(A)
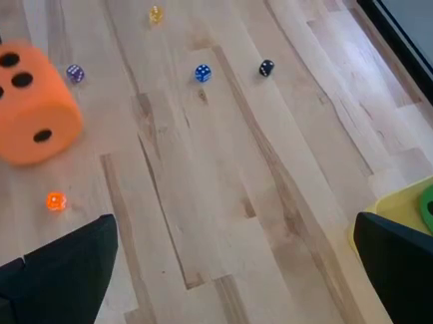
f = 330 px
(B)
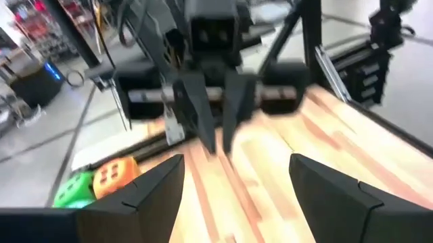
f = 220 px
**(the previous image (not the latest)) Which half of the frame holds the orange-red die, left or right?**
left

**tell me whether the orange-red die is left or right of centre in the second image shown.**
left

